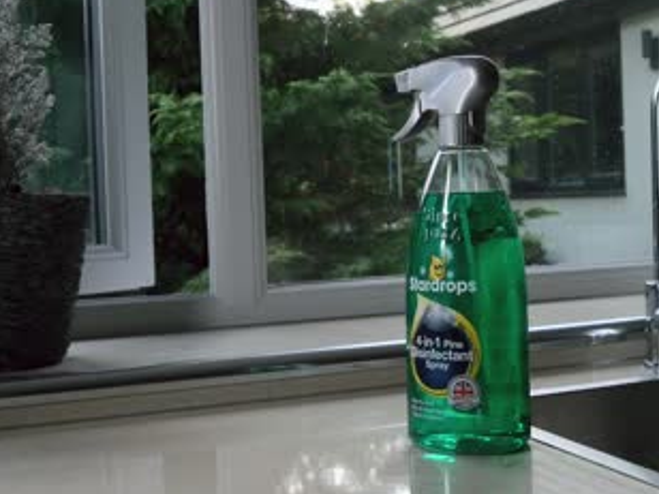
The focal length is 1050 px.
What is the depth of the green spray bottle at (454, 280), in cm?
80.6
